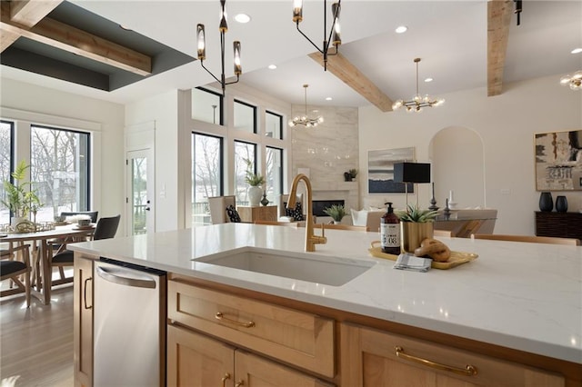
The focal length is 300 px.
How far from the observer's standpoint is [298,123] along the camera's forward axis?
6.32m

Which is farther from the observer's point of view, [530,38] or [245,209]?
[245,209]

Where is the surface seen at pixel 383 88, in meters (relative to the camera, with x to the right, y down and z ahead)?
(1.97, -2.24, 6.40)

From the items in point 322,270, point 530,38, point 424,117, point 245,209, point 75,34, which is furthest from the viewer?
point 424,117

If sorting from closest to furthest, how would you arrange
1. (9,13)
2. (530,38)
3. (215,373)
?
(215,373)
(9,13)
(530,38)

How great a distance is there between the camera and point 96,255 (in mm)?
1494

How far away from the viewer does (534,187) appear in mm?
5930

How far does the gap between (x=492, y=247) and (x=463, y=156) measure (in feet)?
22.5

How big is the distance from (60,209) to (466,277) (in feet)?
19.8

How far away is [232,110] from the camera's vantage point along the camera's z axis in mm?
6078

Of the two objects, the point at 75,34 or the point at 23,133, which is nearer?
the point at 75,34

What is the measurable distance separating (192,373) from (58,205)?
17.3 feet

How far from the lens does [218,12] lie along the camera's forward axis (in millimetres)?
2863

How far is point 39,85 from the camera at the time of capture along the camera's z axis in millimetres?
4660

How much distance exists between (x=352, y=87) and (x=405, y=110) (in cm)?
217

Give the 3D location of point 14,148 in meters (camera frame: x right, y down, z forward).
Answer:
(-4.13, -0.67, 4.46)

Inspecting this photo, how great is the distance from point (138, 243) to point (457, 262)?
61.0 inches

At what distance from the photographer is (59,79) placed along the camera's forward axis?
4445 millimetres

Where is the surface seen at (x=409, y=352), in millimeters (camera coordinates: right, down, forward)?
(286, 384, 721)

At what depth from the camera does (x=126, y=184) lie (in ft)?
19.0

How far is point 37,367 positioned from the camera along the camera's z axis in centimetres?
207

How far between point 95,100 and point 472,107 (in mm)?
7546

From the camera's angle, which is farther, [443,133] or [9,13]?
[443,133]
